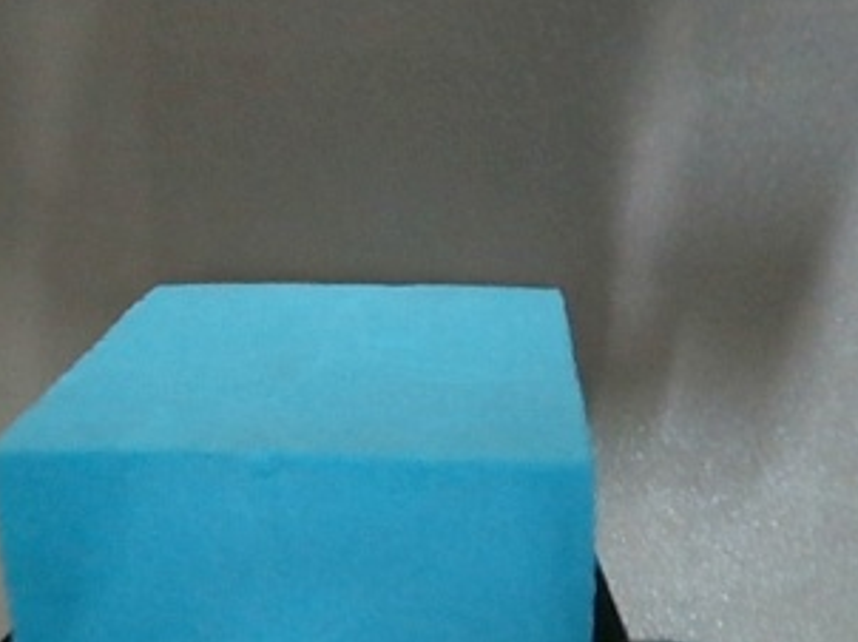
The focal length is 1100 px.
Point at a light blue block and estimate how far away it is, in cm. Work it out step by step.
Location: (299, 507)
Opposite edges: (4, 566), (592, 566)
Apparent size = 592 − 4 = 588 px
Physical size ≈ 6.1 cm
Distance from the camera = focal length × physical size / apparent size = 1100 × 6.1 / 588 = 11.4 cm
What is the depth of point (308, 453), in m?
0.109
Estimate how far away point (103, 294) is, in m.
0.173
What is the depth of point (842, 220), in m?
0.155
